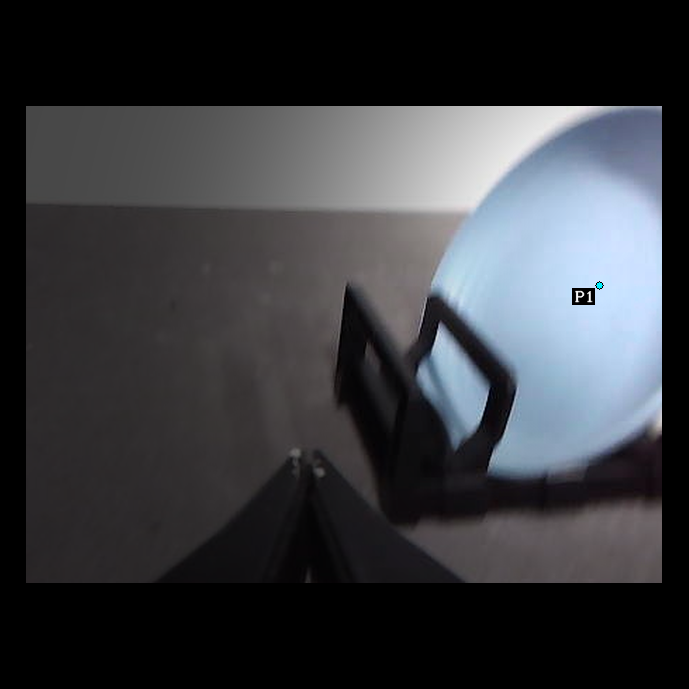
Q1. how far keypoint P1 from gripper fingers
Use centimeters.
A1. 26.8 cm

